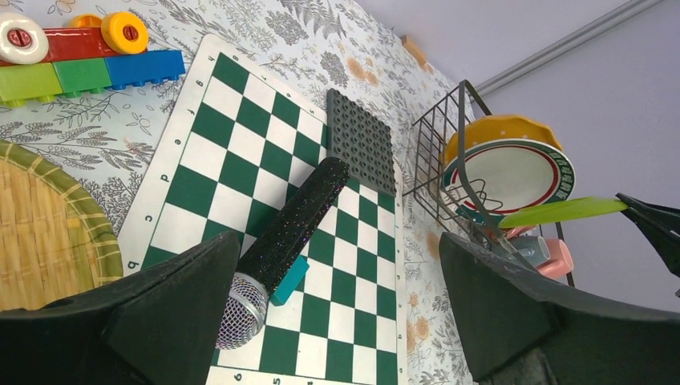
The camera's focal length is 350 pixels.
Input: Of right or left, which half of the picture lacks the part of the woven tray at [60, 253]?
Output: right
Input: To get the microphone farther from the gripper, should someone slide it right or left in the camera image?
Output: left
